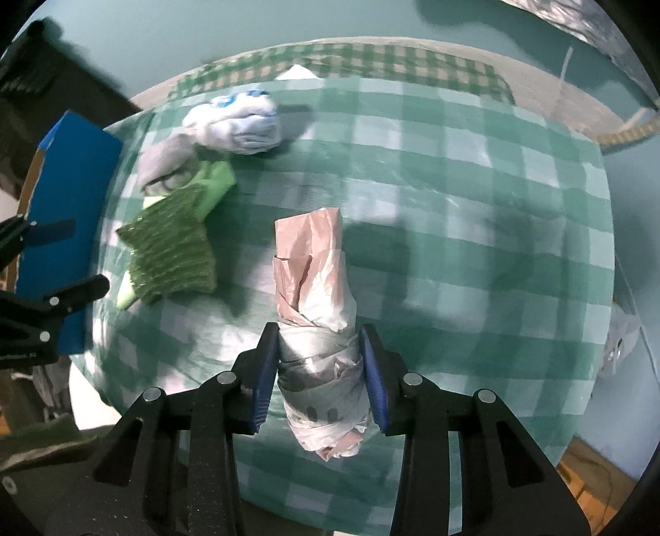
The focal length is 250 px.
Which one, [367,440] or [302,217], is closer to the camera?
[302,217]

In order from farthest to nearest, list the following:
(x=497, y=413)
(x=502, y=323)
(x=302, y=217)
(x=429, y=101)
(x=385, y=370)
(x=429, y=101)
(x=502, y=323)
(x=302, y=217)
(x=385, y=370)
(x=497, y=413)

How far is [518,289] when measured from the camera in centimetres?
13.2

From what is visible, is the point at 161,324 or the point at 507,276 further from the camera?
the point at 161,324

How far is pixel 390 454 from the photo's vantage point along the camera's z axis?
5.36 inches

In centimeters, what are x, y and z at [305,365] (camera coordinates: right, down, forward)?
(-0.5, 3.8, 9.4)

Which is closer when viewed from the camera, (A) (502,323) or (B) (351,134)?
(A) (502,323)

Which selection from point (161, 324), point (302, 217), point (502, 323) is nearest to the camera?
point (302, 217)

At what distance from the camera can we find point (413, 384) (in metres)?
0.07

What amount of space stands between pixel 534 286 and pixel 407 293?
9.7cm

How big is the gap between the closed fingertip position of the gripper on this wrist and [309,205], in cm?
9.1

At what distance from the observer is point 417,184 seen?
0.518 feet

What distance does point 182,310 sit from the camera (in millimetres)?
187

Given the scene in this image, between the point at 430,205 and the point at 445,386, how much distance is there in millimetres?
119

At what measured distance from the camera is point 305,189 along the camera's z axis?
17.5 centimetres

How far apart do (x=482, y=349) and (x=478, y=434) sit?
10.4cm

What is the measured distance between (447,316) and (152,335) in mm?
242

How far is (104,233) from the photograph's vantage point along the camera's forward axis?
227 mm

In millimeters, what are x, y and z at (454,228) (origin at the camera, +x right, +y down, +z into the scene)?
(88, -25, 148)

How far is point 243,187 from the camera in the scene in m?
0.19

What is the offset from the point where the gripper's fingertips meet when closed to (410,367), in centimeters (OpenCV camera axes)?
(5.6, 2.7, 1.5)

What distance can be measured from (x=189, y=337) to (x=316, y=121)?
20.4 cm

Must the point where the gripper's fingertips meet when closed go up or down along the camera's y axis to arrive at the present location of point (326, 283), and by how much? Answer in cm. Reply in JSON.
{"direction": "up", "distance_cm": 3.0}

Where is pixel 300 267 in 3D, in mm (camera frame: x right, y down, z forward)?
(-8, 0, 107)

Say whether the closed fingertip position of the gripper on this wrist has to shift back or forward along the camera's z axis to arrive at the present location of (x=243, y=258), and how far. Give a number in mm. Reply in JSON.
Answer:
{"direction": "forward", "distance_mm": 50}

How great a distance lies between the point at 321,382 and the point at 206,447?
0.175 feet

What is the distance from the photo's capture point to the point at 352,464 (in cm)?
14.0
